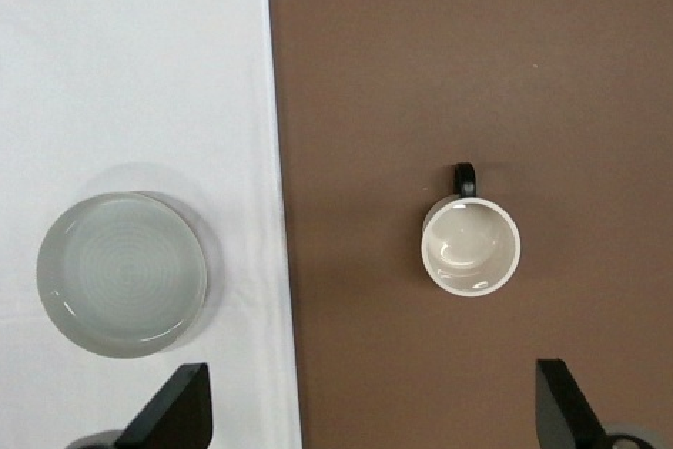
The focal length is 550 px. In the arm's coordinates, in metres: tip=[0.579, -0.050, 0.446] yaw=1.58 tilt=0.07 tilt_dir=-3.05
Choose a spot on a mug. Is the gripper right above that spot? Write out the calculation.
Mug: pixel (471, 245)
Spot straight below the gripper: (399, 206)
Offset right in the picture ≈ 0.079 m
Offset up in the picture ≈ -0.045 m
Picture right, in the arm's axes = (cos(yaw), sin(yaw)) = (cos(1.58), sin(1.58)) = (-0.009, 1.000)
Picture up, in the arm's axes = (-sin(yaw), cos(yaw)) = (-1.000, -0.009)
Move = offset right * picture right + offset up * picture up = 0.079 * (-0.009, 1.000) + (-0.045) * (-1.000, -0.009) = (0.044, 0.079) m
Target = tip + move = (0.579, -0.050) + (0.044, 0.079) = (0.623, 0.029) m
Length of the move = sqrt(0.044^2 + 0.079^2) = 0.090 m
Lined up (within 0.02 m)? 0.090 >= 0.02, so no
